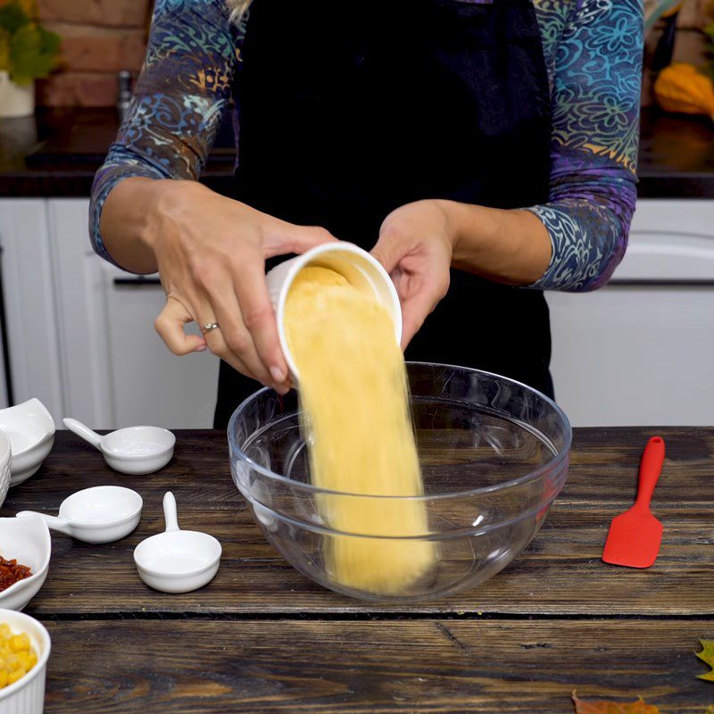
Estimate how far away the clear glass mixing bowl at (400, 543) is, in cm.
95.1
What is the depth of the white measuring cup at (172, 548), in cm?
90.1
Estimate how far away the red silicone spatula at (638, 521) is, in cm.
94.7
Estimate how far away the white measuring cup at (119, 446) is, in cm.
111.7
